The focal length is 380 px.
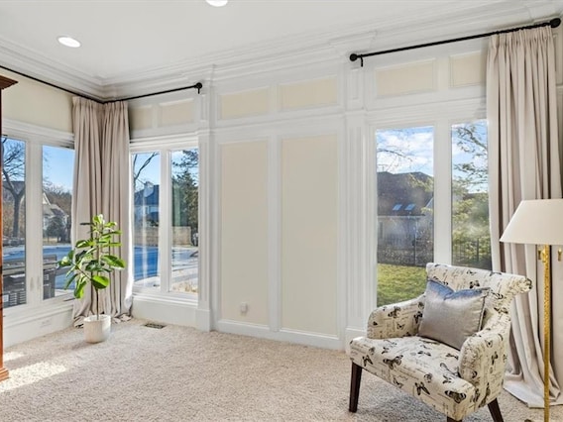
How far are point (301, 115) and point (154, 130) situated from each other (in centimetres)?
184

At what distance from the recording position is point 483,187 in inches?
121

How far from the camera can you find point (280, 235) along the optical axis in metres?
3.74

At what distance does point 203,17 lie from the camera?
3112 millimetres

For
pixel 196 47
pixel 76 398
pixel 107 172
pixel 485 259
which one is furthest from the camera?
pixel 107 172

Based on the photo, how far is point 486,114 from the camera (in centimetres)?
297

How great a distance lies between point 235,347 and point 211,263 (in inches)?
36.7

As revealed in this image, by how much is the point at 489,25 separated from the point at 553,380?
262 cm

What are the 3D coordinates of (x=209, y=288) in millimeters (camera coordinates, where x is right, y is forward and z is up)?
(-757, 4056, -821)

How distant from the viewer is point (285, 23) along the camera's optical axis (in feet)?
10.5

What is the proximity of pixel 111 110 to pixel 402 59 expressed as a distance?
3297 mm

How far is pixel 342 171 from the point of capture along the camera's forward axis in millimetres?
3448

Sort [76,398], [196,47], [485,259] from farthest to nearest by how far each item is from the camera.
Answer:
[196,47] > [485,259] > [76,398]

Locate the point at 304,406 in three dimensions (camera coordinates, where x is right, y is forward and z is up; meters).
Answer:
(0.15, 2.46, -1.26)

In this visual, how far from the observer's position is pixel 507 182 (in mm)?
2772

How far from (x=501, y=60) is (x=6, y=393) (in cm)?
425

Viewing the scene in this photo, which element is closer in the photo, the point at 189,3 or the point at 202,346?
the point at 189,3

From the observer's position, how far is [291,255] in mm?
3694

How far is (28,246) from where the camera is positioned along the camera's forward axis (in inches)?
156

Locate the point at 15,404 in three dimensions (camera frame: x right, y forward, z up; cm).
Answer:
(-173, 252, -126)

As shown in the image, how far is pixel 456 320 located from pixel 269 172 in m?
2.18

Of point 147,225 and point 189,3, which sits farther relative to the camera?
point 147,225
